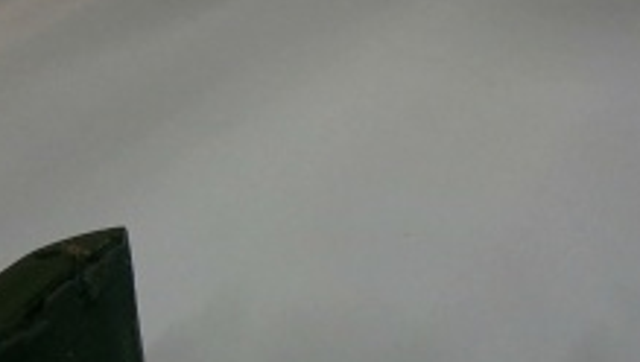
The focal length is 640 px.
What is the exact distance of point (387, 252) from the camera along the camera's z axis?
0.17 m

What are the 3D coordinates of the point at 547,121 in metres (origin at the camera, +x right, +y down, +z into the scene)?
(0.077, -0.020, 0.208)

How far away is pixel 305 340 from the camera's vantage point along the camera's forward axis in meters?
0.15

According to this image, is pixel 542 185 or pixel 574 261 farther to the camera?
pixel 542 185

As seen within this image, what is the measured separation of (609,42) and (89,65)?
0.19 metres

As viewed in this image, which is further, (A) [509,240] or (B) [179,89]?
(B) [179,89]

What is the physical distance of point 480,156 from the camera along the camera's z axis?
0.20m

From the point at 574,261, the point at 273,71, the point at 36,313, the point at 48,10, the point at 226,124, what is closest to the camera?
the point at 36,313

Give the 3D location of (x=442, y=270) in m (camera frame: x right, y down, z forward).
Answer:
(0.033, 0.024, 0.164)

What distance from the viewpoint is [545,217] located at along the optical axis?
17.7 cm

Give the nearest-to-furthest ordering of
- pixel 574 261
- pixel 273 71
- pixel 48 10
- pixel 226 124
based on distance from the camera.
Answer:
pixel 574 261
pixel 226 124
pixel 273 71
pixel 48 10

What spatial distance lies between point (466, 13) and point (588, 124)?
0.252 ft

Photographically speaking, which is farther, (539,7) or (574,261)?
(539,7)

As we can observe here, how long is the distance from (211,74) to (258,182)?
56 mm

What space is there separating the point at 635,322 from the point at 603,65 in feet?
0.38

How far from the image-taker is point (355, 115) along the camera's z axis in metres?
0.21

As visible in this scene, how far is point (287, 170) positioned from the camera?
193 millimetres

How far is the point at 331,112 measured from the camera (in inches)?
8.36

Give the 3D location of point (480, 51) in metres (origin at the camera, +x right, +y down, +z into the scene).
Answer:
(0.061, -0.049, 0.239)

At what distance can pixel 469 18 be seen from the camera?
0.835 ft

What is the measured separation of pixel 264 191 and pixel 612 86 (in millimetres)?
132

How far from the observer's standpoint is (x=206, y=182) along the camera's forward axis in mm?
190

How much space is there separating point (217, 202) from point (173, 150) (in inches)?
1.07
